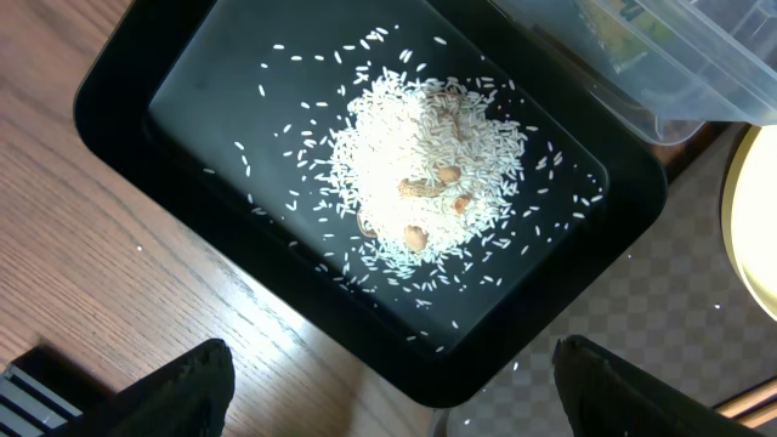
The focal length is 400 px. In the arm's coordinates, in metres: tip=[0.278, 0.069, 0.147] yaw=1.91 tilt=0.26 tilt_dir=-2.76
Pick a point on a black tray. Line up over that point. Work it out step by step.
Black tray: at (163, 115)
Going straight down, the gripper lands at: (393, 225)
Gap right in the image ≈ -0.141 m
Gap up in the image ≈ 0.066 m
Image right, in the arm's axes = (cos(yaw), sin(yaw)) = (cos(1.91), sin(1.91)) = (-0.333, 0.943)
Image up, in the arm's axes = (-sin(yaw), cos(yaw)) = (-0.943, -0.333)
Move = gap right × image right + gap up × image up = -0.141 × (-0.333, 0.943) + 0.066 × (-0.943, -0.333) = (-0.015, -0.155) m
New position = tip + move = (0.278, 0.069) + (-0.015, -0.155) = (0.263, -0.086) m
Length of the move = √((-0.015)² + (-0.155)²) = 0.156 m
Lined up already (within 0.02 m)? 0.156 ≥ 0.02, so no
